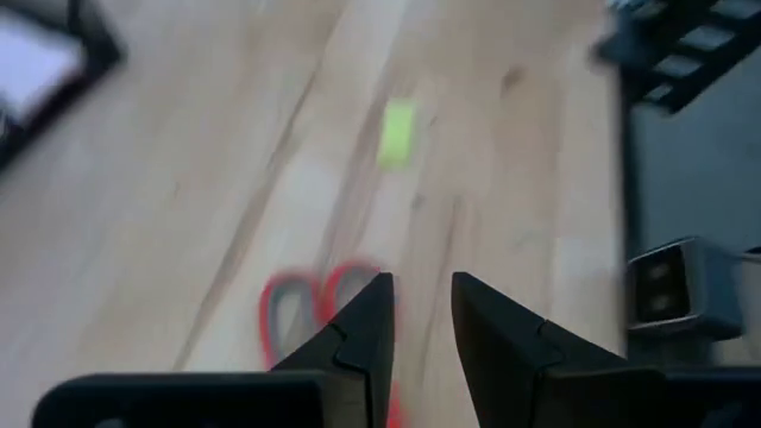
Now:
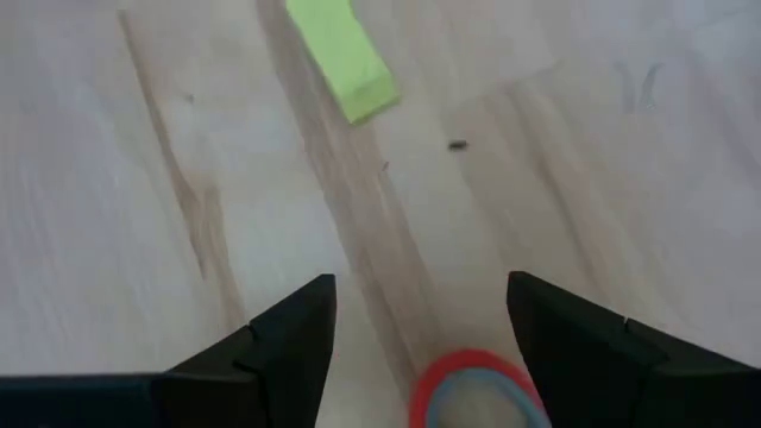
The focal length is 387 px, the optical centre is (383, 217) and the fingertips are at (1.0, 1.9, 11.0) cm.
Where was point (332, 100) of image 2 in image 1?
[377, 145]
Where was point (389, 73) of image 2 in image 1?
[408, 148]
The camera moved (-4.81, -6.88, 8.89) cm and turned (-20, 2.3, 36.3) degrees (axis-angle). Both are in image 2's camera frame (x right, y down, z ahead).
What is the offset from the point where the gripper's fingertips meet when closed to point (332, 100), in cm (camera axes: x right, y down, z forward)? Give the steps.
In image 1: (377, 145)
Lens distortion: small
With the camera's turn undone = (377, 145) rotated by (20, -2.3, -36.3) degrees = (268, 25)
Disparity in y = 25 − 100 = -75 px
Pixels from centre = 25 − 217 = -192 px
Depth = (focal length × move down − pixels from centre × move ahead) ÷ disparity = (387 × (-6.88) − (-192) × 8.89) ÷ (-75) = (-2662.56 − (-1706.88)) ÷ (-75) = -955.68 ÷ (-75) = 12.7 cm
Right of the camera = (x − centre x) × depth ÷ focal length = (332 − 383) × 12.7 ÷ 387 = -1.7 cm
Down from the camera = (y − centre y) × depth ÷ focal length = (100 − 217) × 12.7 ÷ 387 = -3.8 cm
Offset = (right, down, depth) − fingertips = (-1.7, -3.8, 12.7) − (1.0, 1.9, 11.0) = (-2.7, -5.7, 1.7) cm
If I closed now, would that point be between the fingertips? no
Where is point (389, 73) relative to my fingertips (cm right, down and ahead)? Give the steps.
In image 1: (408, 148)
Lens distortion: small
With the camera's turn undone = (408, 148) rotated by (20, -2.3, -36.3) degrees = (298, 6)
Disparity in x = 298 − 389 = -91 px
Pixels from centre = 298 − 383 = -85 px
Depth = (focal length × move right − pixels from centre × move ahead) ÷ disparity = (387 × (-4.81) − (-85) × 8.89) ÷ (-91) = (-1861.47 − (-755.65)) ÷ (-91) = -1105.82 ÷ (-91) = 12.2 cm
Right of the camera = (x − centre x) × depth ÷ focal length = (389 − 383) × 12.2 ÷ 387 = 0.2 cm
Down from the camera = (y − centre y) × depth ÷ focal length = (73 − 217) × 12.2 ÷ 387 = -4.5 cm
Offset = (right, down, depth) − fingertips = (0.2, -4.5, 12.2) − (1.0, 1.9, 11.0) = (-0.8, -6.4, 1.2) cm
If I closed now, would that point be between the fingertips? no
